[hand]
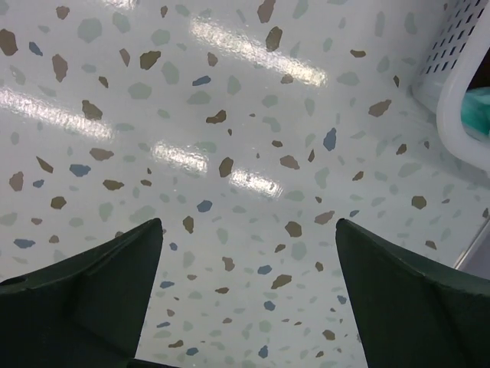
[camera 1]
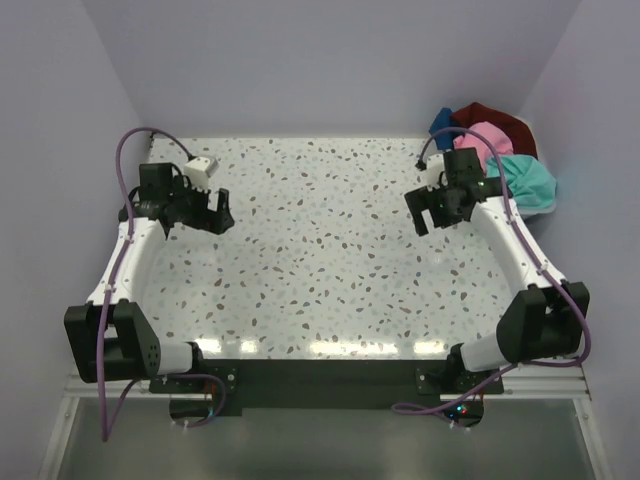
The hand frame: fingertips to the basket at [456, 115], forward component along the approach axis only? roughly 6.6 cm
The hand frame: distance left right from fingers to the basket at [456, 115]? 12.4 cm right
